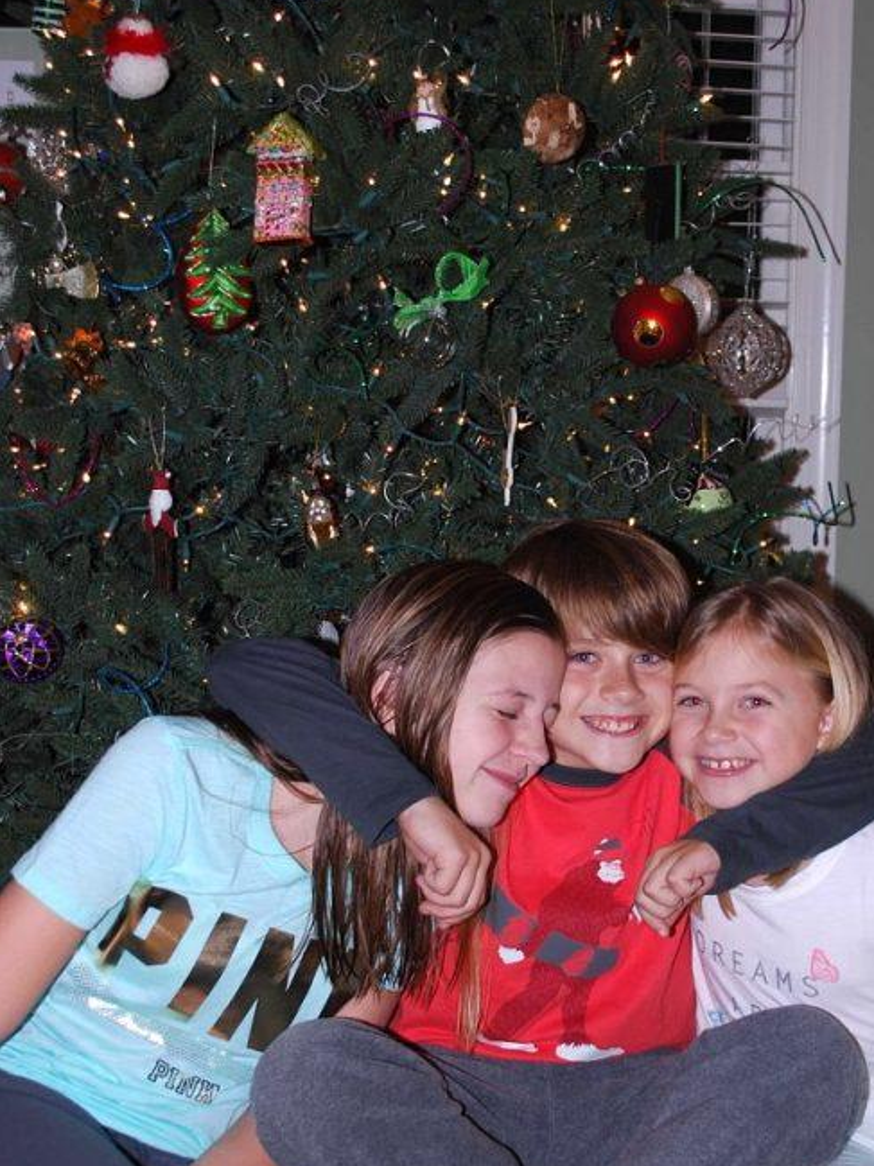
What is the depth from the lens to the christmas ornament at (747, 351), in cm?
278.7
